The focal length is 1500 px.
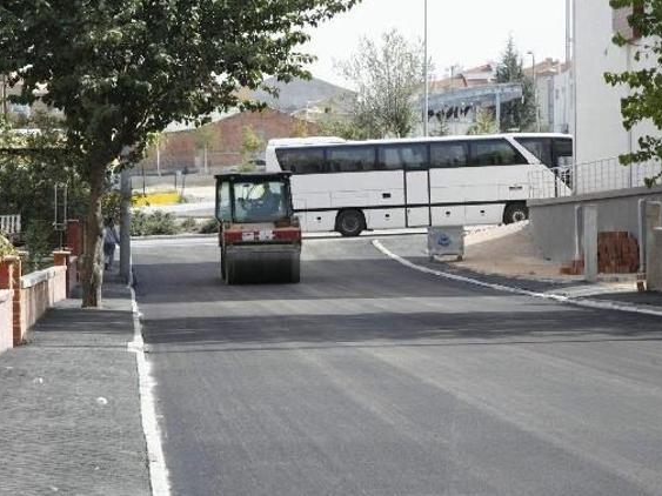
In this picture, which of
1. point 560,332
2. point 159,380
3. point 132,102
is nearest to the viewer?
point 159,380

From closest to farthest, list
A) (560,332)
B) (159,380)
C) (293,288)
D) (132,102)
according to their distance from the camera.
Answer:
1. (159,380)
2. (560,332)
3. (132,102)
4. (293,288)

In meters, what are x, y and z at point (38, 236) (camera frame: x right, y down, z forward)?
(-7.58, -0.29, 38.71)

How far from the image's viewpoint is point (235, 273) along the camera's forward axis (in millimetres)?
38446

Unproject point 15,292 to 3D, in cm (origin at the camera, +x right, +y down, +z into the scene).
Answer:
(-434, 61, 2060)

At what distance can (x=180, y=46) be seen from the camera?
2615 centimetres

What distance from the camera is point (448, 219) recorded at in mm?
58905

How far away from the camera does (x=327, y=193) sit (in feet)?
194

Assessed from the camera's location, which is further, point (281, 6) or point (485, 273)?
point (485, 273)

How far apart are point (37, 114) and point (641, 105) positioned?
26620 millimetres

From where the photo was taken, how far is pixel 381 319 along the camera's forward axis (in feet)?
86.2

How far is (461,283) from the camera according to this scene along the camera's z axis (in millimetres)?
38862

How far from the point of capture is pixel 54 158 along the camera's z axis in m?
31.3

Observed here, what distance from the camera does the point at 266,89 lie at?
28.5 metres

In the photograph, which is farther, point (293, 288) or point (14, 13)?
point (293, 288)

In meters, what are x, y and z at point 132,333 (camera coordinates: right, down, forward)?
(-3.06, 1.31, 23.05)

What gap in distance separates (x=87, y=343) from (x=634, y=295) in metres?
14.5

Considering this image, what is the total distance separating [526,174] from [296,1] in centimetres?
3334

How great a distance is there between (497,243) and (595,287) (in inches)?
716

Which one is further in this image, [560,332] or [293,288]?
[293,288]

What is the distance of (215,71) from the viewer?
26.7m

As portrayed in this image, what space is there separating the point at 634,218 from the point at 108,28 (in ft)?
67.1

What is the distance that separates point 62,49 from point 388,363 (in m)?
10.5
